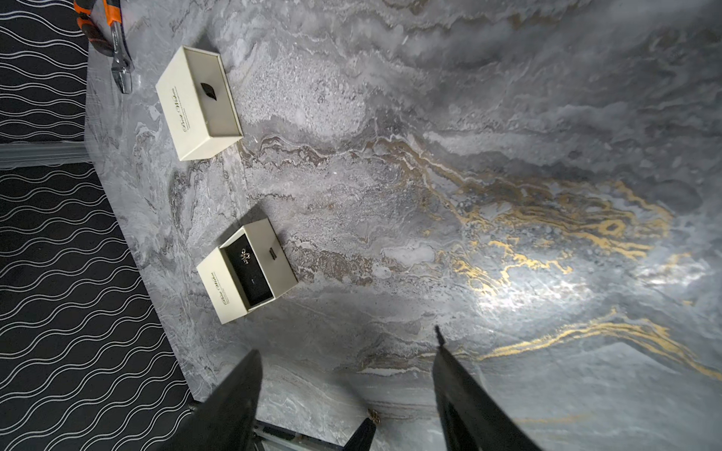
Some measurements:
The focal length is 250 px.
Measured from the camera, the point at <451, 113> is 147 millimetres away.
From where the picture was taken, the point at <99, 432> is about 577 millimetres away.
Along the camera's viewing axis, the point at <258, 279> is 273 millimetres out.
